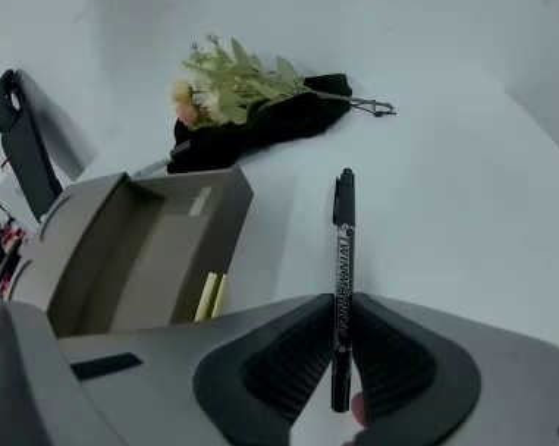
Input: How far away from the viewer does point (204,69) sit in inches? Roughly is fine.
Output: Somewhere near 11 inches.
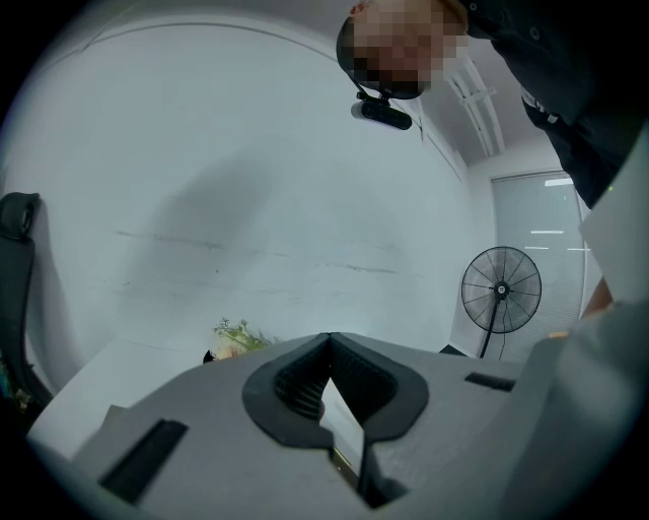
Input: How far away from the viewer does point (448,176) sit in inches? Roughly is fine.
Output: Somewhere near 43 inches.
